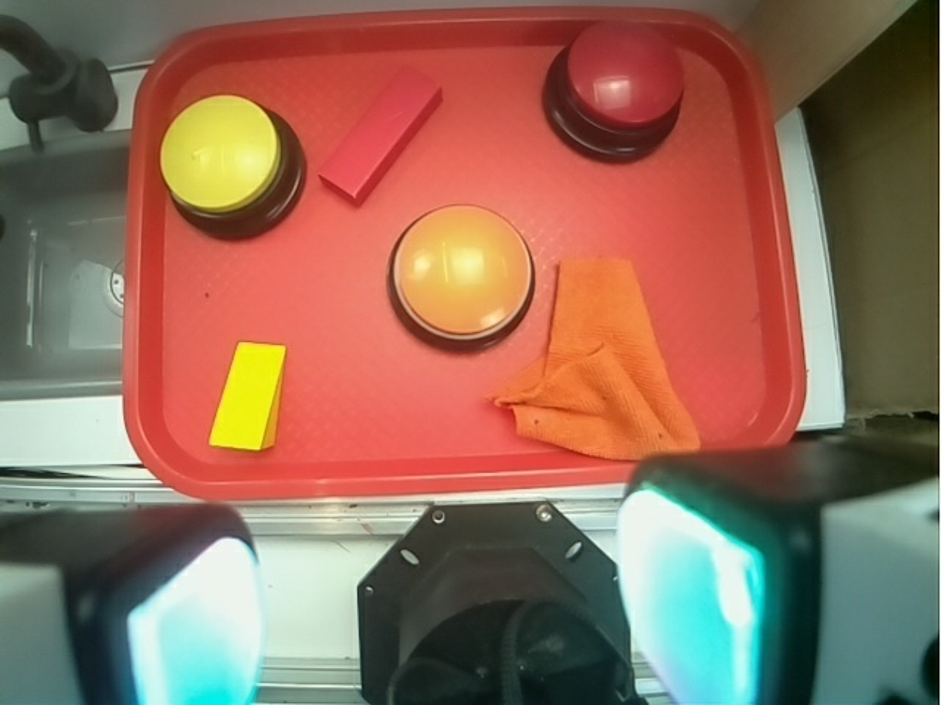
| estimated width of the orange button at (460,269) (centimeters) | 8.4 |
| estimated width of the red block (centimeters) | 3.2 |
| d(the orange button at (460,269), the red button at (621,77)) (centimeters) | 15.0 |
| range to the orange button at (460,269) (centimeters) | 27.6 |
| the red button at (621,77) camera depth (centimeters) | 27.8 |
